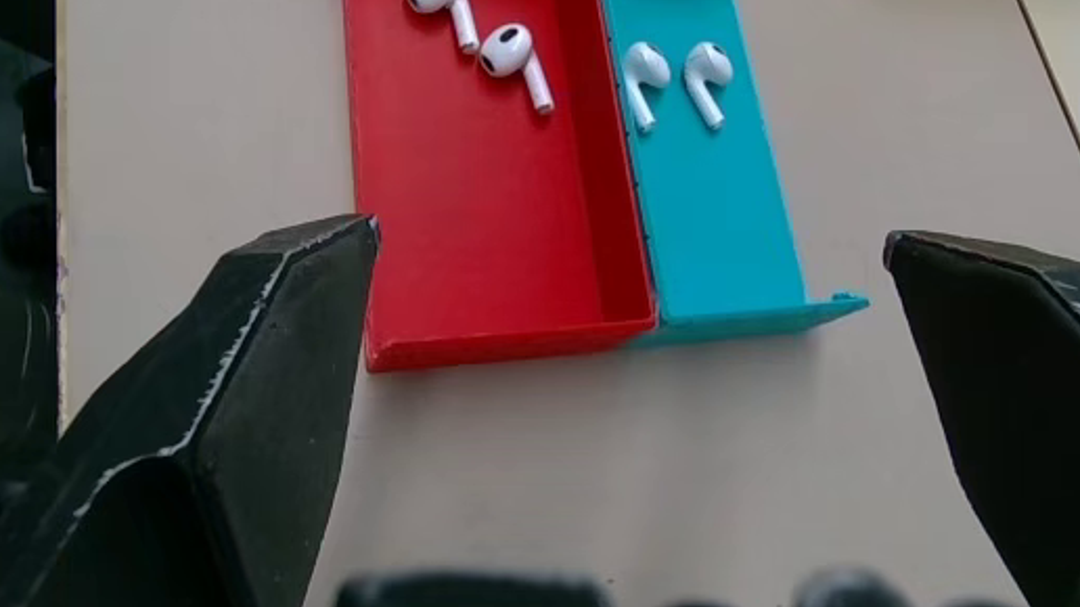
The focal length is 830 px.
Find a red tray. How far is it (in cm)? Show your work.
Position in the image: (511, 258)
Opposite edges: (352, 117), (613, 99)
Size in the image = sqrt((613 - 352)**2 + (117 - 99)**2) = 262 px
Real size ~ 7.8 cm
Depth = focal length * real size / size in the image = 830 * 7.8 / 262 = 24.7 cm
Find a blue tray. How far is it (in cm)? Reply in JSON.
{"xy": [710, 191], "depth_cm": 28.0}
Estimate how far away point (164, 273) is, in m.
0.21
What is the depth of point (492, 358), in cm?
22.6
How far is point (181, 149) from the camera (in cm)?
22.3
